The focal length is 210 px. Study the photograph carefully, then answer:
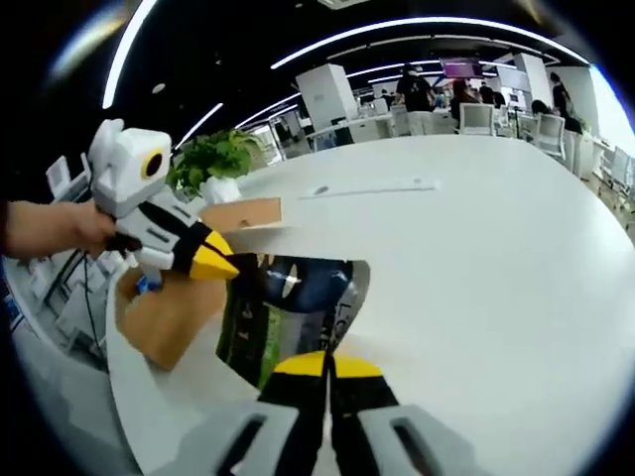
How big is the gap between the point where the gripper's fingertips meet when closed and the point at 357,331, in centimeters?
3.8

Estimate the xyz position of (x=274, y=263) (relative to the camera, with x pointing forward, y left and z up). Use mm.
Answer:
(167, 43, -7)

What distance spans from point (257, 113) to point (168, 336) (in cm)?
676.4

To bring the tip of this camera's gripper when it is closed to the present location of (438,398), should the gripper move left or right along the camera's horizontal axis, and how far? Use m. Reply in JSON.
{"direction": "right", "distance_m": 0.061}

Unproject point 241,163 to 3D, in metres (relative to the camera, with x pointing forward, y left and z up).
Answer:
(0.651, 0.306, 0.330)

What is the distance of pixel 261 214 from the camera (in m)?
0.300

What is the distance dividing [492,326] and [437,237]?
12.6 cm

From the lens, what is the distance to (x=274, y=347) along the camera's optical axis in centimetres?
14.5

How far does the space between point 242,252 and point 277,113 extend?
21.074 ft

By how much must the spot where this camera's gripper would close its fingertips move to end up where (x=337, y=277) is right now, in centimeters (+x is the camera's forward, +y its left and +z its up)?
(0.1, 0.5, 4.2)

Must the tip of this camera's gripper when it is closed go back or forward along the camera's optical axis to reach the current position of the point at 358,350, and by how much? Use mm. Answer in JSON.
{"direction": "forward", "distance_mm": 21}

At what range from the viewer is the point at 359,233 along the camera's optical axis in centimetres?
27.4

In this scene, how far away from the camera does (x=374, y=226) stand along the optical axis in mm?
276

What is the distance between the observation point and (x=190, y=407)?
132 millimetres

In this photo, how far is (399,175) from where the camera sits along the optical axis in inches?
15.91

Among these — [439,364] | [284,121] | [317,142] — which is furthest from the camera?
[284,121]

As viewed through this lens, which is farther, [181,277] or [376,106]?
[376,106]

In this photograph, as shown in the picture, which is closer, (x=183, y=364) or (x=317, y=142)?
(x=183, y=364)

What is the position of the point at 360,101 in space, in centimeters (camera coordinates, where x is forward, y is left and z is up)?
(492.2, -100.1, 456.9)

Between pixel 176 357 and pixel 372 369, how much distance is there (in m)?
0.238

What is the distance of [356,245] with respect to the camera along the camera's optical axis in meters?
0.255

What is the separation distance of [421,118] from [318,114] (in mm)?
3428

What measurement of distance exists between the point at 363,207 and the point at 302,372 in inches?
11.33

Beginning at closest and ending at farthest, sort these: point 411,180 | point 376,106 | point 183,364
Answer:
1. point 183,364
2. point 411,180
3. point 376,106

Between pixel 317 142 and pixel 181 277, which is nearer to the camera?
pixel 181 277

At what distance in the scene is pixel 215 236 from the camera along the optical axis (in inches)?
7.44

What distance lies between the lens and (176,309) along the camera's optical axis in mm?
190
